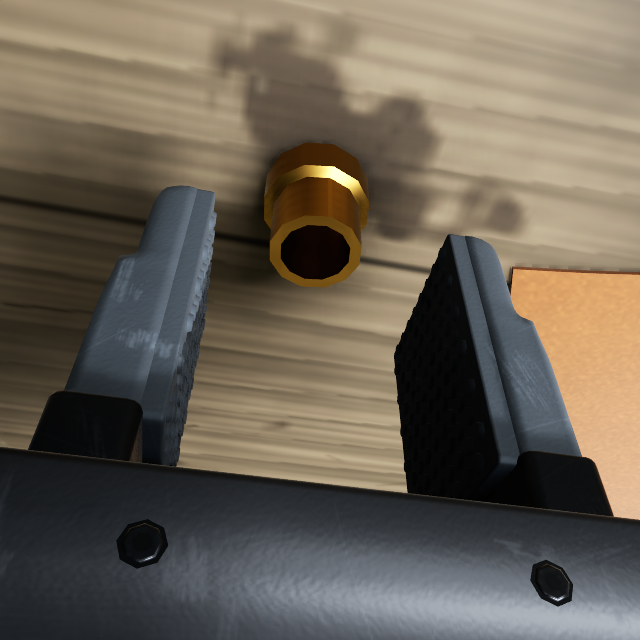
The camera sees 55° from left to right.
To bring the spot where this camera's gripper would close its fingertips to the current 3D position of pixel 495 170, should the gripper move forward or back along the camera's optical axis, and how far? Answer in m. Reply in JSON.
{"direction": "forward", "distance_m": 0.020}

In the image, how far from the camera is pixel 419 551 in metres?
0.07

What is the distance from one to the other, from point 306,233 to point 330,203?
22 millimetres

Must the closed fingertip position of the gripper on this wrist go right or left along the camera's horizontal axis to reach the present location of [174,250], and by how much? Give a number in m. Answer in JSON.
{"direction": "left", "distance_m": 0.023}

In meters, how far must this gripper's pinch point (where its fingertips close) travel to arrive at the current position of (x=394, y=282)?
0.05

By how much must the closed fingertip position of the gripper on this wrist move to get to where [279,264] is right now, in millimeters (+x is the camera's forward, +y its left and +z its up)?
(8, 8, 5)

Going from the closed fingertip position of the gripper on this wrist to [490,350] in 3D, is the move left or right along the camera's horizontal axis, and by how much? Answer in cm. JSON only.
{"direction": "right", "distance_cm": 2.9}

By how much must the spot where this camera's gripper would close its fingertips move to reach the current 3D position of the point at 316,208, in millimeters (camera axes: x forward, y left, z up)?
(0, 0, 16)

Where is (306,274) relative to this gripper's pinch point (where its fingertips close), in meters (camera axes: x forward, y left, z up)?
(0.012, 0.002, 0.003)

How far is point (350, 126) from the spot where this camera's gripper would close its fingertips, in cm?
4.0

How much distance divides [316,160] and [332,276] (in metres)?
0.03

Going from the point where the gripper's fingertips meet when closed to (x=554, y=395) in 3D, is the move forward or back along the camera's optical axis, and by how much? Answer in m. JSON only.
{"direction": "back", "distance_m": 0.036}

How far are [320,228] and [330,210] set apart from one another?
0.082ft

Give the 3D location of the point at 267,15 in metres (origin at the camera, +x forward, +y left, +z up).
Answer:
(0.126, 0.011, 0.063)

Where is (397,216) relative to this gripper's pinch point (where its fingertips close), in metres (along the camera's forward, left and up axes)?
(0.030, -0.021, 0.019)

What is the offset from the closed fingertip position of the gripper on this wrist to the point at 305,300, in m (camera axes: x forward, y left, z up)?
(0.052, 0.003, -0.002)

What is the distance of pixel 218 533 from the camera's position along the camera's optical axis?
0.06 meters

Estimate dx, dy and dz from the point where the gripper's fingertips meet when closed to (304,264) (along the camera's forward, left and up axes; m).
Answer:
(0.014, 0.003, 0.005)

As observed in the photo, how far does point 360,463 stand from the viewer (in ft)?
0.81

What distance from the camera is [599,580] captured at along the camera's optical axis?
0.220 feet
